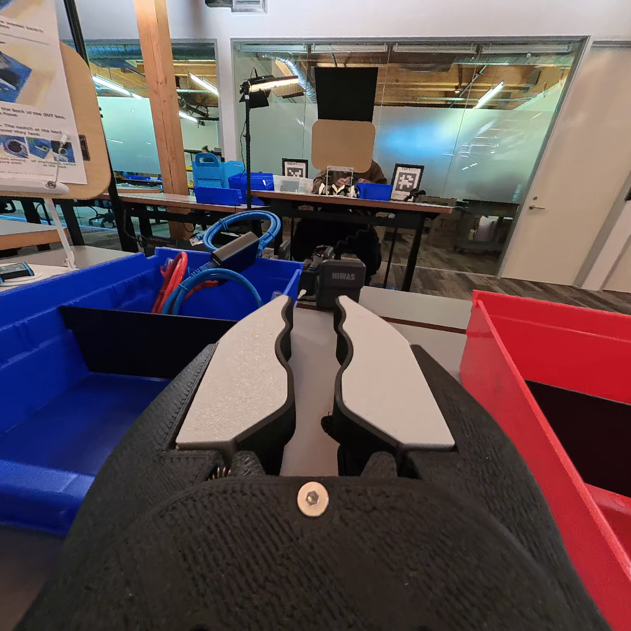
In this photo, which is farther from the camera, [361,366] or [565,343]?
[565,343]

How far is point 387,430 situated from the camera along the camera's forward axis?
0.066 m

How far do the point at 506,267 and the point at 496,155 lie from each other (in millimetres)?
1379

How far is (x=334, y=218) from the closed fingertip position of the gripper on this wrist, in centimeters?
160.3

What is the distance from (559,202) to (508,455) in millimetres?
4445

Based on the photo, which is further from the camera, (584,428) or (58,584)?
(584,428)

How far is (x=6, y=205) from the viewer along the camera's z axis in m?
2.837

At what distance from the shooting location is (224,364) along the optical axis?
0.086 metres

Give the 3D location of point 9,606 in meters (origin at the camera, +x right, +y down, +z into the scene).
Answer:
(-0.148, 0.141, 0.128)

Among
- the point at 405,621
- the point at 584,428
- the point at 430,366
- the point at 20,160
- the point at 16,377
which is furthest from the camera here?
the point at 20,160

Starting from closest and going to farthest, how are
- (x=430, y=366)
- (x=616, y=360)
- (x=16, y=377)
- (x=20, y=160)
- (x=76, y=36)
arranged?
1. (x=430, y=366)
2. (x=16, y=377)
3. (x=616, y=360)
4. (x=20, y=160)
5. (x=76, y=36)

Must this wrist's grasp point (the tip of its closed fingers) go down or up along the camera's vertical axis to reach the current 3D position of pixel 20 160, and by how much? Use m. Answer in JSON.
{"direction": "up", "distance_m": 0.235}

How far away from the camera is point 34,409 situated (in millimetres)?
229

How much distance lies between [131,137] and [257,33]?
2269 mm

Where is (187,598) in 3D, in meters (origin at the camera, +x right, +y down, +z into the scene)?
(-0.019, 0.042, 0.039)

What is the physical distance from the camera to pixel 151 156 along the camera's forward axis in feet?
12.768

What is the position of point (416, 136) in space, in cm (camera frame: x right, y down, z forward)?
(123.0, -217.2, 321.3)

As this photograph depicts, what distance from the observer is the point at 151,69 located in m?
2.240

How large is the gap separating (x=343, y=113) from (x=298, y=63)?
2910 millimetres

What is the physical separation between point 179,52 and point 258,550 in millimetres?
5031

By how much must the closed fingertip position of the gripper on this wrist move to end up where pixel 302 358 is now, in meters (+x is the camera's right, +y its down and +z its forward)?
(-0.016, 0.062, 0.192)

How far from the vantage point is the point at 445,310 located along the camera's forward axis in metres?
0.516

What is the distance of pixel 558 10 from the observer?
2512 millimetres

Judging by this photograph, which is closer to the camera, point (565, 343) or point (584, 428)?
point (584, 428)

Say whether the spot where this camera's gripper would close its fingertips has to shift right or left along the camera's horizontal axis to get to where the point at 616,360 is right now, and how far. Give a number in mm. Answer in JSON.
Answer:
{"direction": "right", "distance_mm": 312}

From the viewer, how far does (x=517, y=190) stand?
10.540ft

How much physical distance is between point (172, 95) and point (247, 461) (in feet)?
10.890
